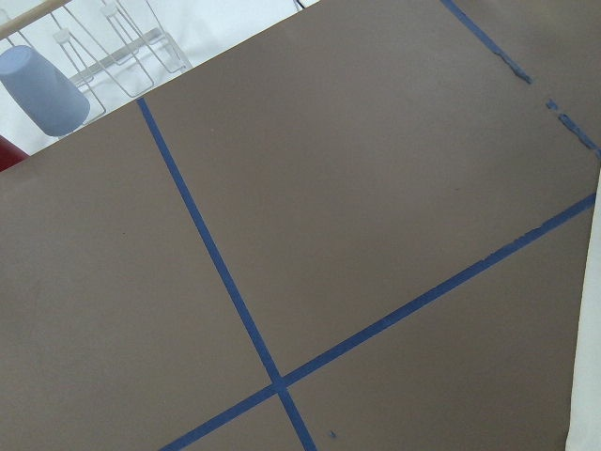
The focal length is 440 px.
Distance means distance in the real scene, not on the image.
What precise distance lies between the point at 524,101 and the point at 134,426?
533 millimetres

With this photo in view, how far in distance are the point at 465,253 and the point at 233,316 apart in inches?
9.53

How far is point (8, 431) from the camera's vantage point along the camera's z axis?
43.7 cm

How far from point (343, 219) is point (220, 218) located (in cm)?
13.7

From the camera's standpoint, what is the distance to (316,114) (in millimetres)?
519

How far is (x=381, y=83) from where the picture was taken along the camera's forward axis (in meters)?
0.522

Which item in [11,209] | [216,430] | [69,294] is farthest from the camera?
[11,209]

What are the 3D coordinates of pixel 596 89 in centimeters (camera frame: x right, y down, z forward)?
(32.7, -15.3, 48.0)

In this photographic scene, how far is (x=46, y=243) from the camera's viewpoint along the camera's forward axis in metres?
0.509

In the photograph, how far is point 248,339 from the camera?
436 millimetres

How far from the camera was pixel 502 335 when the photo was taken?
1.325 ft

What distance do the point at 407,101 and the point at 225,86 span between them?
0.225 metres

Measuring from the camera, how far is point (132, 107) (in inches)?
22.12

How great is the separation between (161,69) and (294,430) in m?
0.577

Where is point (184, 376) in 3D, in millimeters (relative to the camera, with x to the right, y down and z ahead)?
(-115, 147, 432)

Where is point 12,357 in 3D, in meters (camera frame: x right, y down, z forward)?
(-0.308, 0.138, 0.465)

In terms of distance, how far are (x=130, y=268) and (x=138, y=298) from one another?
0.120 ft

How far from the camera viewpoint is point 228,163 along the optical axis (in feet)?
1.683

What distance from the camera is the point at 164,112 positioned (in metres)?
0.552

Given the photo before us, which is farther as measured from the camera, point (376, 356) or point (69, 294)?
point (69, 294)

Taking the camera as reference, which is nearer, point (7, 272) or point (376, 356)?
point (376, 356)

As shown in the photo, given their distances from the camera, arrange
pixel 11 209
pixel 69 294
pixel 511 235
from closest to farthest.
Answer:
pixel 511 235
pixel 69 294
pixel 11 209

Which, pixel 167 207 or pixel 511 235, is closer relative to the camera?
pixel 511 235
